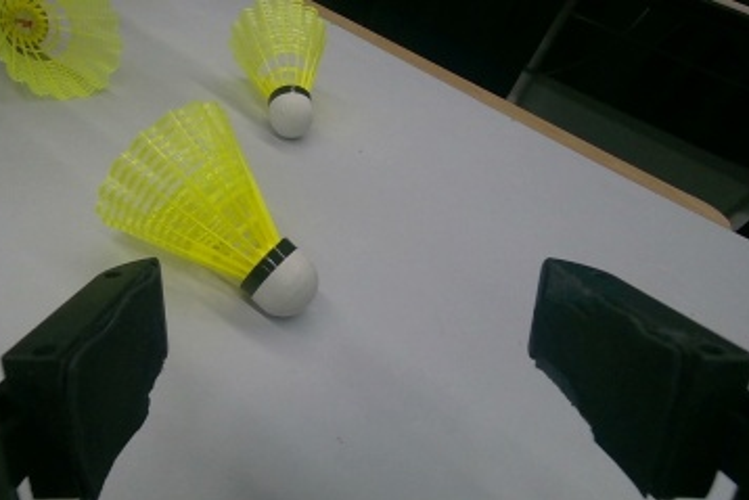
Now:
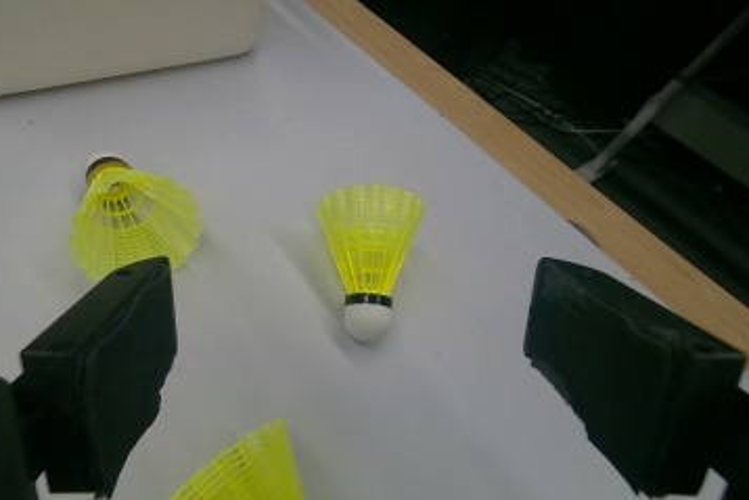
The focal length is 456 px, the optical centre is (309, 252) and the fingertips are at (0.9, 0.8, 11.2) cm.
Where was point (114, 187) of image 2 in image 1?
[26, 28]
